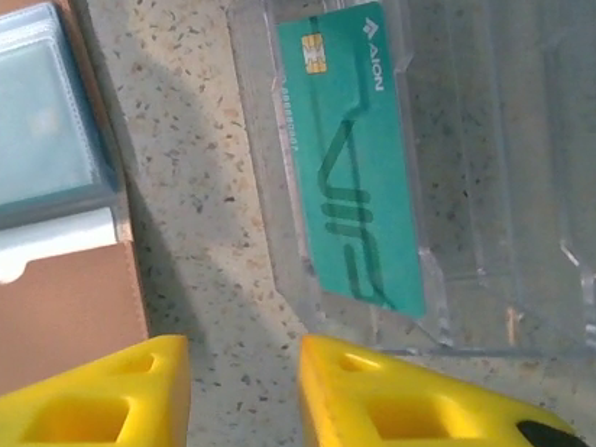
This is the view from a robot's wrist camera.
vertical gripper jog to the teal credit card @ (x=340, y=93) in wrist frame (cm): up by 2
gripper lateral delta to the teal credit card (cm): right by 3
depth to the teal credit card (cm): 16
